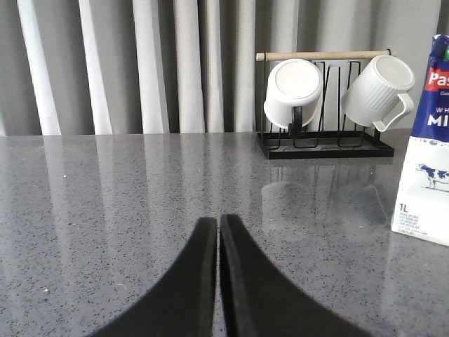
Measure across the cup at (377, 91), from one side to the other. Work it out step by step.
Physical span ~ 9.7 cm
Opposite edges: (359, 76), (406, 114)
Apparent span = sqrt((406 - 359)**2 + (114 - 76)**2) = 60 px
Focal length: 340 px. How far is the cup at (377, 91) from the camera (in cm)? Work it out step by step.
Distance = focal length * physical span / apparent span = 340 * 9.7 / 60 = 55.0 cm
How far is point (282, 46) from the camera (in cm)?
73.2
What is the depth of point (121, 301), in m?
0.282
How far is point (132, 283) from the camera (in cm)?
30.3
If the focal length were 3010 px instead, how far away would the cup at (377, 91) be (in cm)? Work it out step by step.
Distance = focal length * physical span / apparent span = 3010 * 9.7 / 60 = 486.6 cm
